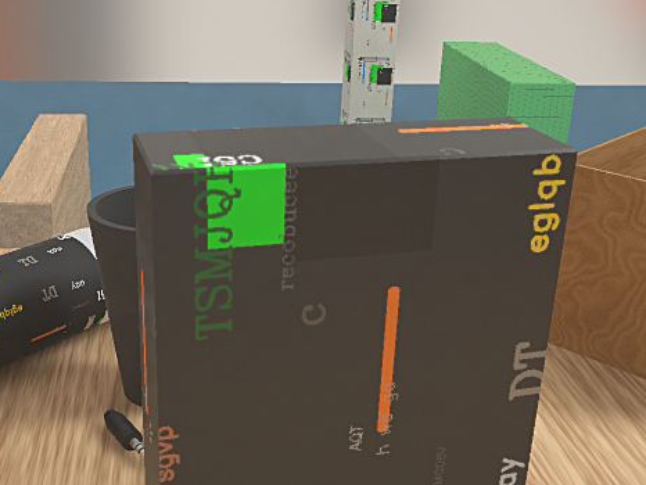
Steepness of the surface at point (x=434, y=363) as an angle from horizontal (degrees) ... 90°
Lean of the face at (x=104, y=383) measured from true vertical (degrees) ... 90°
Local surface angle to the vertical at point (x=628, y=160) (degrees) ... 0°
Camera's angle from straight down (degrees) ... 68°
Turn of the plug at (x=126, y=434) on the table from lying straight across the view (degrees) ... 53°
